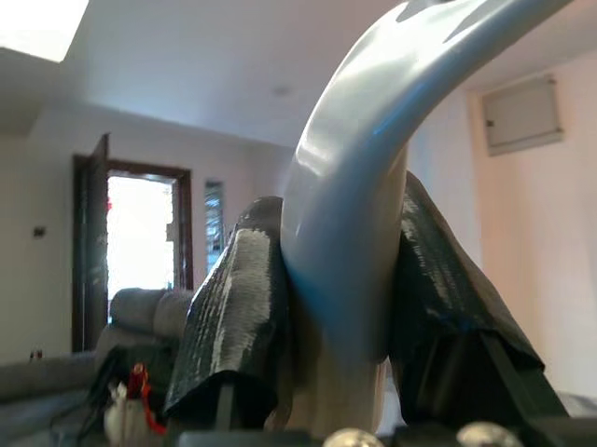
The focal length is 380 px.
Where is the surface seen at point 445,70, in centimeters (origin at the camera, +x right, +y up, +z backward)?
(2.5, 2.5, -6.3)

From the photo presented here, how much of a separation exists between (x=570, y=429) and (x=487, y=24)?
0.068 meters

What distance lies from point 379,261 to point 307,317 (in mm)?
17

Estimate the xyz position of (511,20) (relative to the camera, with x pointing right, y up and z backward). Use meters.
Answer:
(0.035, 0.033, -0.062)

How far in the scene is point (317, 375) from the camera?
2.80 inches

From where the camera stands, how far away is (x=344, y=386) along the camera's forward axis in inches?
2.85

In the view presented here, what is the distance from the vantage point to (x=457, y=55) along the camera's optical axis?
0.063 metres

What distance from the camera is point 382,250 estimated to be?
2.42 inches

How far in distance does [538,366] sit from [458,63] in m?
0.054

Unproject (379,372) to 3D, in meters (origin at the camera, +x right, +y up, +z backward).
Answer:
(0.015, -0.030, -0.073)

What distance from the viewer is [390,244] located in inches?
2.43

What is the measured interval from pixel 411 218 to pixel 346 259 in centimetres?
1.4

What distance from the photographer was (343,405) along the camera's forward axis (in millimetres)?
75

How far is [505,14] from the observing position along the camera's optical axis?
0.202 ft

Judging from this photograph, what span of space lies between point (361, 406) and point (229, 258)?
42 millimetres

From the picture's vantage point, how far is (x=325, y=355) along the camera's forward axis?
7.0 cm

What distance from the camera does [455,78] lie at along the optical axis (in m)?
0.064
